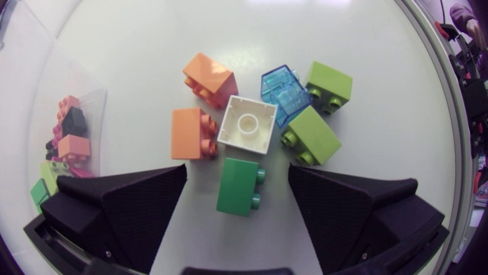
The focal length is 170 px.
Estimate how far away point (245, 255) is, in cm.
10.7
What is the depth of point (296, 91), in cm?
10.1
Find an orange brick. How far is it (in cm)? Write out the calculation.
Location: (194, 126)
Edges: (194, 108), (194, 159)
Apparent size = 159 − 108 = 51 px
True size ≈ 3.1 cm
Distance = focal length × true size / apparent size = 170 × 3.1 / 51 = 10.3 cm
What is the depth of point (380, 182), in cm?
4.8
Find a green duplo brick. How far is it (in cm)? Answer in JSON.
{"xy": [328, 84], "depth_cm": 9.9}
